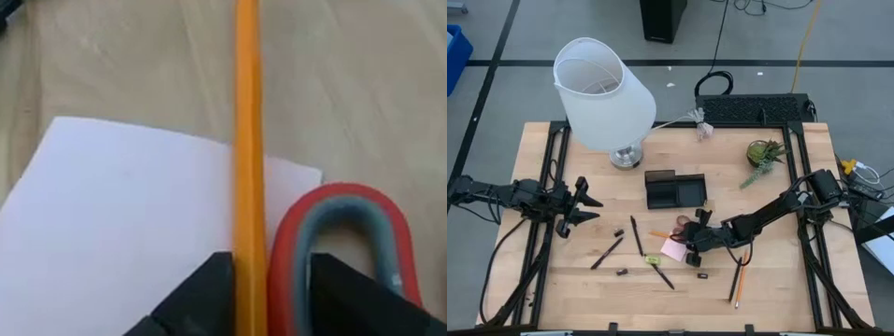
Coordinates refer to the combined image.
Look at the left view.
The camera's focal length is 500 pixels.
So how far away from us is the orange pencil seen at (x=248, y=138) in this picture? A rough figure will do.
The orange pencil seen at (x=248, y=138) sits about 5 inches away.
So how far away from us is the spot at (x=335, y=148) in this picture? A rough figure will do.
The spot at (x=335, y=148) sits about 5 inches away.
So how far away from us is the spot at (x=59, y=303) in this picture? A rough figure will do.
The spot at (x=59, y=303) sits about 4 inches away.
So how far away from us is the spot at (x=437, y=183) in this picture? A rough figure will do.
The spot at (x=437, y=183) sits about 5 inches away.
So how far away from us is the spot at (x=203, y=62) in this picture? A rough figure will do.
The spot at (x=203, y=62) sits about 6 inches away.
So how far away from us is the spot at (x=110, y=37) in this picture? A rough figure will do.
The spot at (x=110, y=37) sits about 6 inches away.
